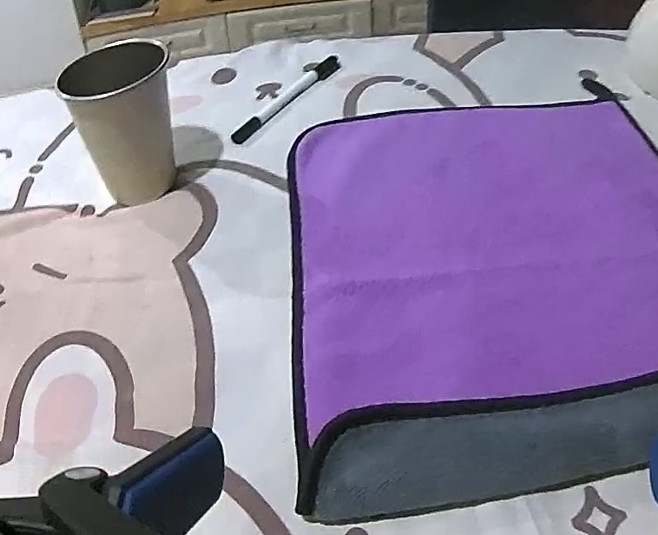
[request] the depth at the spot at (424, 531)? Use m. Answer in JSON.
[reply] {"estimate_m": 0.287}
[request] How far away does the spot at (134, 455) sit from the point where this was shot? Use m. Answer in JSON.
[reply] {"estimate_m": 0.330}
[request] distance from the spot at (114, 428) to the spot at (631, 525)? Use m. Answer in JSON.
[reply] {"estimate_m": 0.278}
